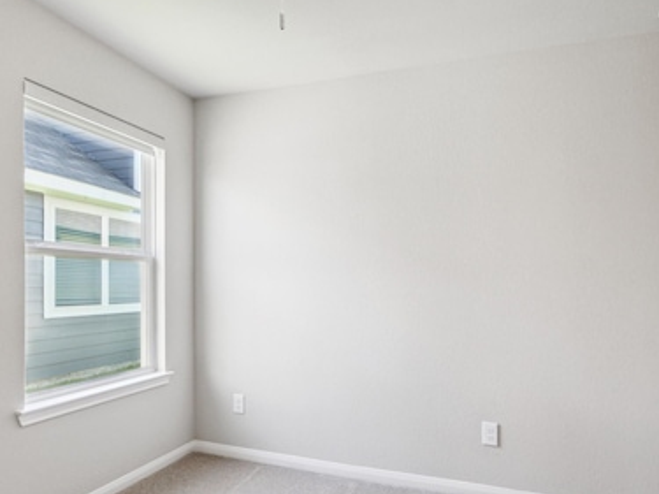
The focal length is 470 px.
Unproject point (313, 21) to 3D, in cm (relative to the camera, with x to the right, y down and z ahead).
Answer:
(-7, -110, 239)

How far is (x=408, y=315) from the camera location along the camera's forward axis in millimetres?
2790

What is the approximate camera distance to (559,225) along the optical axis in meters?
2.48

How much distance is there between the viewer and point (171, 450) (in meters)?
3.13

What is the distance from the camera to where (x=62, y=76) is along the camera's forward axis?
2471mm

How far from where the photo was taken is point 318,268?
9.96 ft

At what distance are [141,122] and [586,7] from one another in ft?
8.11

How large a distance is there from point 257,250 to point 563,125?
1.99m

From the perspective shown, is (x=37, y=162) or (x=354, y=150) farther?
(x=354, y=150)

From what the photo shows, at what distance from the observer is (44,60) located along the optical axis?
2.38 metres

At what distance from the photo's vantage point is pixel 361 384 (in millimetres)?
2885

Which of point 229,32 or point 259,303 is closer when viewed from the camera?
point 229,32

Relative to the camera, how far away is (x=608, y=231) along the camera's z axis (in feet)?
7.83

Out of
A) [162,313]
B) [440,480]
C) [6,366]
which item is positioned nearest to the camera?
[6,366]

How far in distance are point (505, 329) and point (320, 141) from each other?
5.26ft

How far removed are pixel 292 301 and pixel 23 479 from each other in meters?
1.63

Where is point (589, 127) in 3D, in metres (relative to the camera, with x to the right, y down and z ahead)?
(1.36, -0.62, 2.44)

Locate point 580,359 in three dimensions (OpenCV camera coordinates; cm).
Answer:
(132, 59, 240)

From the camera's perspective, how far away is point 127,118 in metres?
2.87

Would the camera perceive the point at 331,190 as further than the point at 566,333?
Yes

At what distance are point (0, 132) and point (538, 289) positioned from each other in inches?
106

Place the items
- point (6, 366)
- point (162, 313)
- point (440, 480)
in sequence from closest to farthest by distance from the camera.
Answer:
point (6, 366)
point (440, 480)
point (162, 313)

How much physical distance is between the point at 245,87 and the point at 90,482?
2512 mm
